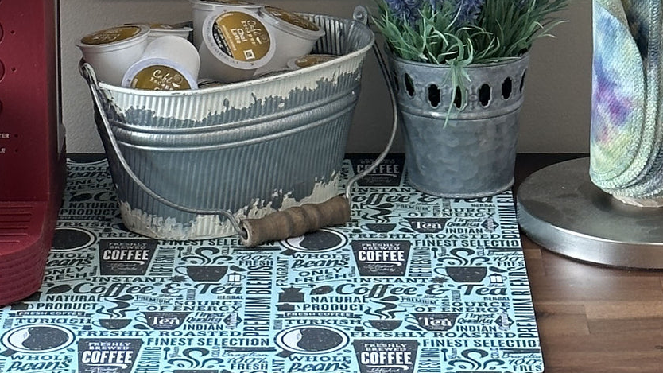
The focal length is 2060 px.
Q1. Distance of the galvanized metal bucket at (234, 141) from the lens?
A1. 48 in.

